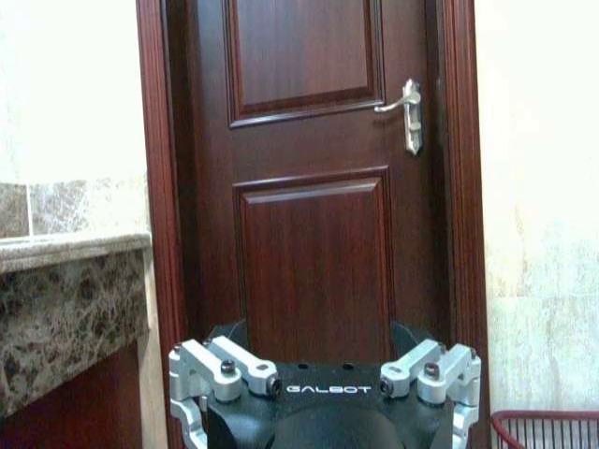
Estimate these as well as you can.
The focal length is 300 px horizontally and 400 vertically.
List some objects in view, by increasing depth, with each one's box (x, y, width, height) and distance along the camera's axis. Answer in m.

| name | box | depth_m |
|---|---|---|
| marble countertop | [0, 232, 152, 42] | 0.486 |
| marble countertop | [0, 235, 149, 188] | 0.640 |
| silver door handle | [374, 80, 49, 75] | 0.803 |
| brown wooden door | [170, 0, 279, 361] | 0.889 |

